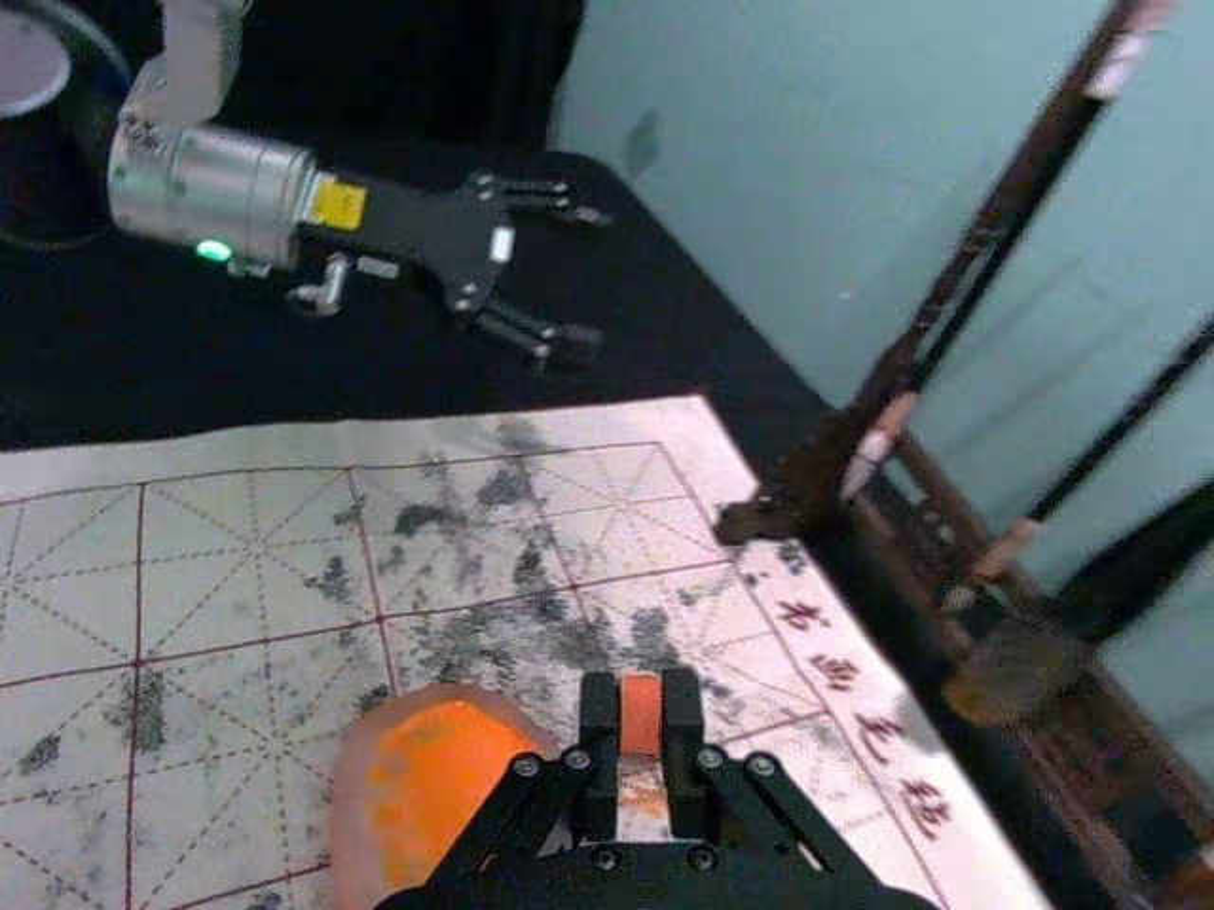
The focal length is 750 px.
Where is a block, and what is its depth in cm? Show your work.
Location: (643, 717)
Edges: (640, 672), (640, 757)
Span in pixels = 757 - 672 = 85 px
Real span ~ 1.7 cm
Distance from the camera = focal length * real span / span in pixels = 750 * 1.7 / 85 = 15.0 cm
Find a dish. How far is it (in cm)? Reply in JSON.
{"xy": [355, 814], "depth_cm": 27.4}
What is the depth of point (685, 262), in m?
0.69
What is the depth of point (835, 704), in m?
0.37
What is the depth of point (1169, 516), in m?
0.24
